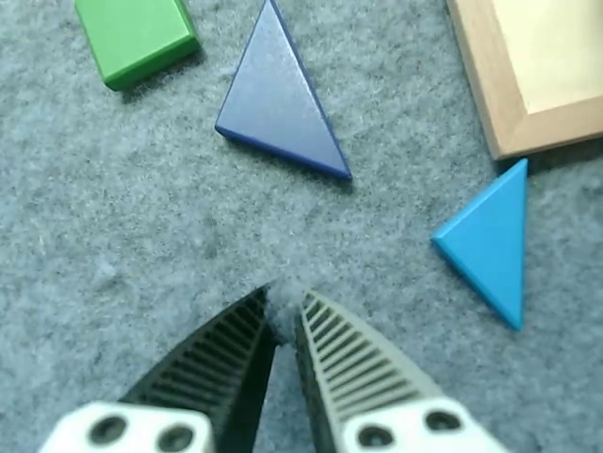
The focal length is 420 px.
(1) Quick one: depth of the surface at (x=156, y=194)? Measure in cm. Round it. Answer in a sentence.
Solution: The surface at (x=156, y=194) sits 14 cm from the camera.
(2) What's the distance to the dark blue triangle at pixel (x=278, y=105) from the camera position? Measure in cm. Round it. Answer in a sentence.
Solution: The range from the camera to the dark blue triangle at pixel (x=278, y=105) is 13 cm.
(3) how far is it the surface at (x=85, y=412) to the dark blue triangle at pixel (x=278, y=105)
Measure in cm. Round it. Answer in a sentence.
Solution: From the surface at (x=85, y=412) to the dark blue triangle at pixel (x=278, y=105) it is 10 cm.
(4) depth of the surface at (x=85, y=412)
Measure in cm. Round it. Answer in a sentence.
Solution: The distance from the camera to the surface at (x=85, y=412) is 7 cm.
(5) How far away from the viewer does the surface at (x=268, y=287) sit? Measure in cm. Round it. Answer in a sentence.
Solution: Relative to the camera, the surface at (x=268, y=287) sits at a depth of 13 cm.
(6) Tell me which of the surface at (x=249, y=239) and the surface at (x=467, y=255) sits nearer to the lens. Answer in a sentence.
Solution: Of the surface at (x=249, y=239) and the surface at (x=467, y=255), the camera is closer to the surface at (x=467, y=255).
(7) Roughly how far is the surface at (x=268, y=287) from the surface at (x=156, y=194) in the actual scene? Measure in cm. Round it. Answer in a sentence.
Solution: The 3D distance between the surface at (x=268, y=287) and the surface at (x=156, y=194) comes to 5 cm.
